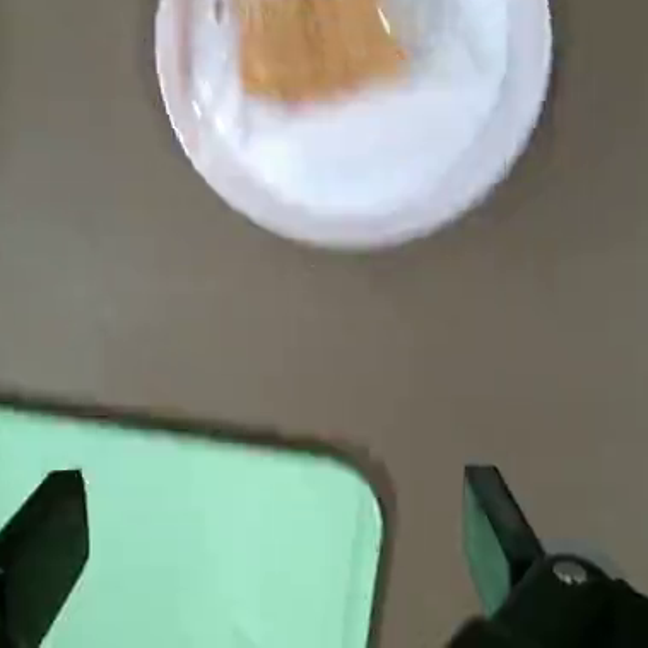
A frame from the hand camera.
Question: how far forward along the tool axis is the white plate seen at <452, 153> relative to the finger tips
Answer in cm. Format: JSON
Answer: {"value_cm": 17.7}

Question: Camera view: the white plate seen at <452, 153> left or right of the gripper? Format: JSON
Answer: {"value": "right"}

